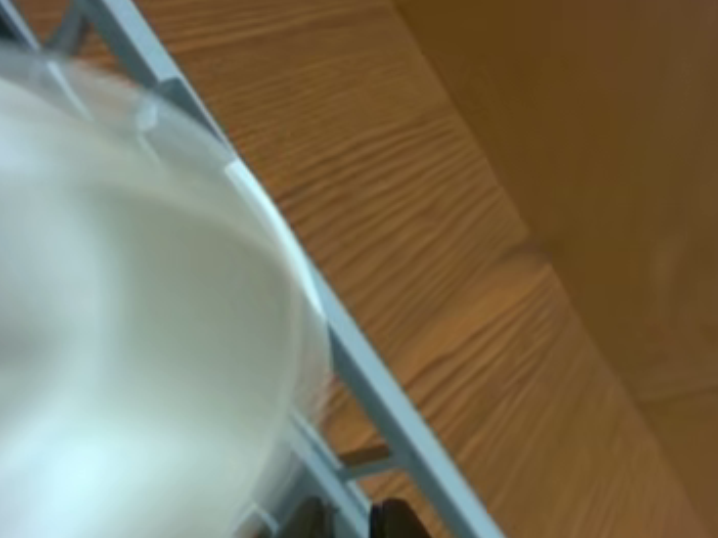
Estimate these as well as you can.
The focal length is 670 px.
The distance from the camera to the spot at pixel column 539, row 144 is 507 mm.
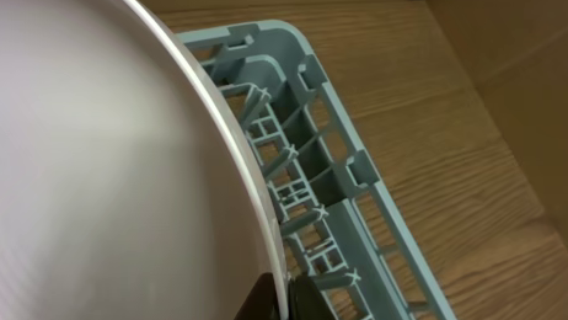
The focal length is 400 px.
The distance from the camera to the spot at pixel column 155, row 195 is 110 mm.
